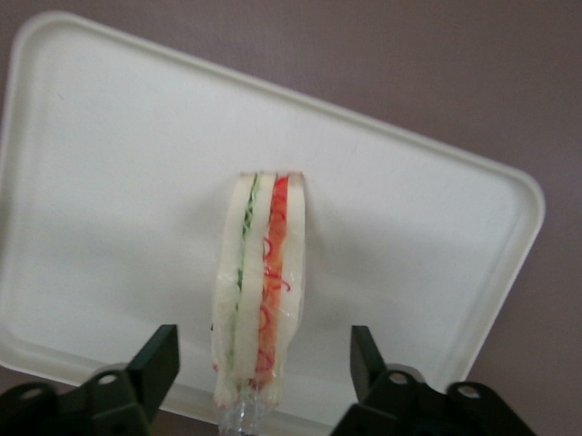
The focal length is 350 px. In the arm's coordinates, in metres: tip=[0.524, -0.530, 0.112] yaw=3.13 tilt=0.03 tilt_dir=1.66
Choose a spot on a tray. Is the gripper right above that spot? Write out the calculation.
Tray: pixel (108, 182)
Where the gripper would land: (272, 298)
Offset right in the image ≈ -0.120 m
Offset up in the image ≈ 0.065 m
Image right, in the arm's axes = (cos(yaw), sin(yaw)) = (cos(3.13), sin(3.13)) = (-1.000, 0.012)
Image up, in the arm's axes = (-sin(yaw), cos(yaw)) = (-0.012, -1.000)
Move = offset right * image right + offset up * image up = -0.120 * (-1.000, 0.012) + 0.065 * (-0.012, -1.000) = (0.119, -0.066) m
Goal = tip + move = (0.524, -0.530) + (0.119, -0.066) = (0.643, -0.596) m
Length of the move = sqrt(0.119^2 + (-0.066)^2) = 0.136 m
Lined up (within 0.02 m)? 0.136 >= 0.02, so no
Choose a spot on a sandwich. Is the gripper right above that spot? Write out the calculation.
Sandwich: pixel (259, 290)
Where the gripper would land: (272, 298)
Offset right in the image ≈ -0.007 m
Offset up in the image ≈ 0.005 m
Image right, in the arm's axes = (cos(yaw), sin(yaw)) = (cos(3.13), sin(3.13)) = (-1.000, 0.012)
Image up, in the arm's axes = (-sin(yaw), cos(yaw)) = (-0.012, -1.000)
Move = offset right * image right + offset up * image up = -0.007 * (-1.000, 0.012) + 0.005 * (-0.012, -1.000) = (0.007, -0.005) m
Goal = tip + move = (0.524, -0.530) + (0.007, -0.005) = (0.531, -0.535) m
Length of the move = sqrt(0.007^2 + (-0.005)^2) = 0.009 m
Lined up (within 0.02 m)? 0.009 < 0.02, so yes
